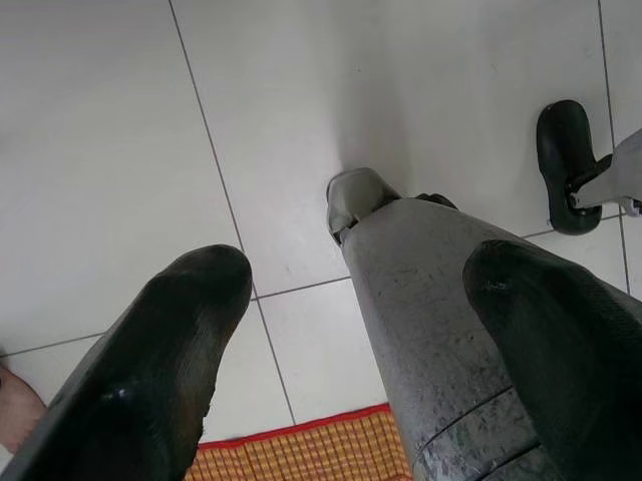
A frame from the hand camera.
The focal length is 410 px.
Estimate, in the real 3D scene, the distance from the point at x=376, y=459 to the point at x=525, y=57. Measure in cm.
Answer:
68 cm
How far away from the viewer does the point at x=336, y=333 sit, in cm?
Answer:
67 cm
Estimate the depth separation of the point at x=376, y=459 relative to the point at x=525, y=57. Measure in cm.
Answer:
13 cm
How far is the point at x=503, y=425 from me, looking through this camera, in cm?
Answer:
9 cm
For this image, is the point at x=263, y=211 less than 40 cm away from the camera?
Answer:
No
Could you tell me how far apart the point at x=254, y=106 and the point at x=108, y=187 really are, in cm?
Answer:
26 cm
